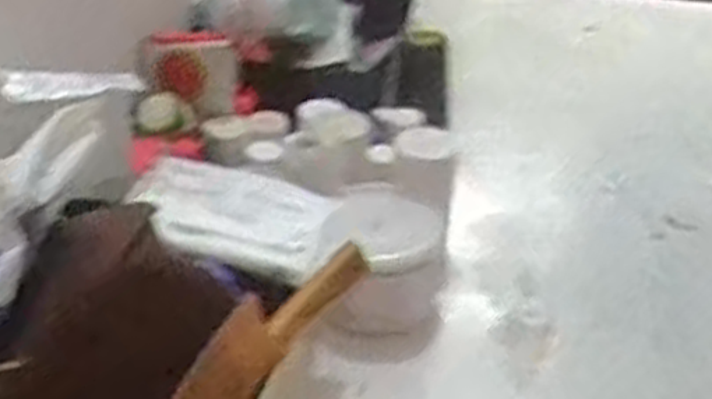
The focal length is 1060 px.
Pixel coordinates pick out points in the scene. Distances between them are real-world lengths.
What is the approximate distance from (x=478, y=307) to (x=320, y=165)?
17.3cm

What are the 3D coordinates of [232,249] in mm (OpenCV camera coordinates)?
(-81, 32, 684)

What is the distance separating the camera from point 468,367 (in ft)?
2.654

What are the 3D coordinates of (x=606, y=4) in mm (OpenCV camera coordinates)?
(335, -261, 1436)

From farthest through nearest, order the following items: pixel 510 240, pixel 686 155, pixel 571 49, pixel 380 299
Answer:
pixel 571 49 → pixel 686 155 → pixel 510 240 → pixel 380 299

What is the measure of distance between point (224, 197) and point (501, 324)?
0.843ft

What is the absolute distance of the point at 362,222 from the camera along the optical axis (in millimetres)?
809

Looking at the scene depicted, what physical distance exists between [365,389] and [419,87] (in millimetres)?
406

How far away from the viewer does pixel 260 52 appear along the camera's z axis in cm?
101.8

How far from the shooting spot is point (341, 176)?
2.813 feet

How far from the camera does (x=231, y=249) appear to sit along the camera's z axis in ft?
2.242

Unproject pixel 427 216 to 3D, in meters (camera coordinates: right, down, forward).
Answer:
(0.060, 0.015, 0.884)

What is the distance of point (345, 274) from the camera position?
67.1cm

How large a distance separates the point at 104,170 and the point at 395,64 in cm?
40.8

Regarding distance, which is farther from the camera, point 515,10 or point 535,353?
point 515,10

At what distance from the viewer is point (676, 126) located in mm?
1089

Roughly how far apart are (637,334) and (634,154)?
0.839 ft

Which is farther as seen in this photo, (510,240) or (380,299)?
(510,240)

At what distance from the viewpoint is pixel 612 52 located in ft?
4.618

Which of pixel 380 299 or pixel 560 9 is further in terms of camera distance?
pixel 560 9

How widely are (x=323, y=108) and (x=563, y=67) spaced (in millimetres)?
581

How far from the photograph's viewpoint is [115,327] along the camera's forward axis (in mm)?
551

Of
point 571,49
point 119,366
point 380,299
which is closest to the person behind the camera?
point 119,366
